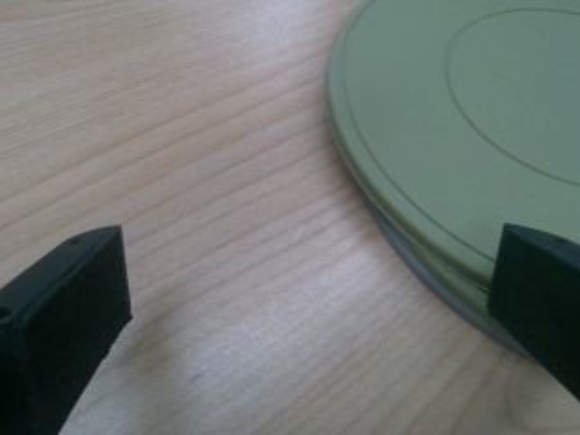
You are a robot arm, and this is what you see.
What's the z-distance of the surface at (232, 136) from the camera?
about 14.2 cm
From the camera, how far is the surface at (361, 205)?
about 13.0 cm
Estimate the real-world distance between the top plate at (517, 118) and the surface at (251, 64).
about 9.8 cm
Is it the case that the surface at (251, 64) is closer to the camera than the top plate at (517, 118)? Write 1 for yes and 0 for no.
0
